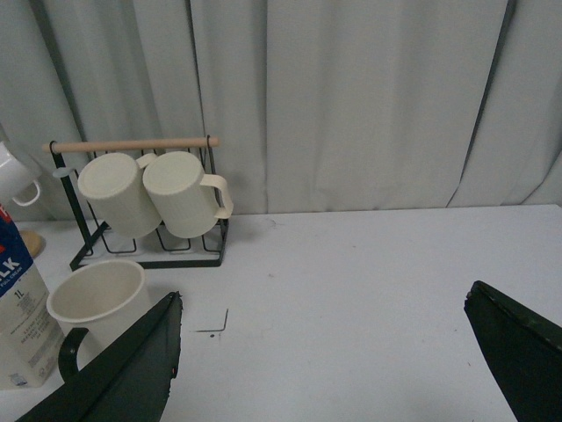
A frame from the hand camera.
What's the grasp width for the cup at (178, 185) in metres?
0.087 meters.
